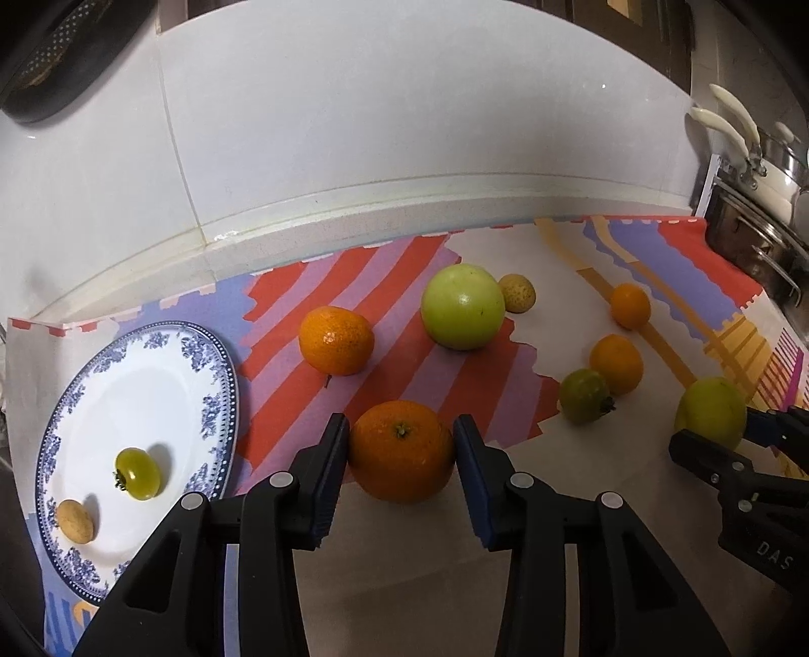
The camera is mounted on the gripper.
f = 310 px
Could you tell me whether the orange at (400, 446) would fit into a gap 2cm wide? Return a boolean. False
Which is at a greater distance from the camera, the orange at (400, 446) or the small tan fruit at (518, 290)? The small tan fruit.
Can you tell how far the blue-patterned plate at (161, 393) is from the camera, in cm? Approximately 16.1cm.
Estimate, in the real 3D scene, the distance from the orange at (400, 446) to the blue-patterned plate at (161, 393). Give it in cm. Approximately 17.1cm.
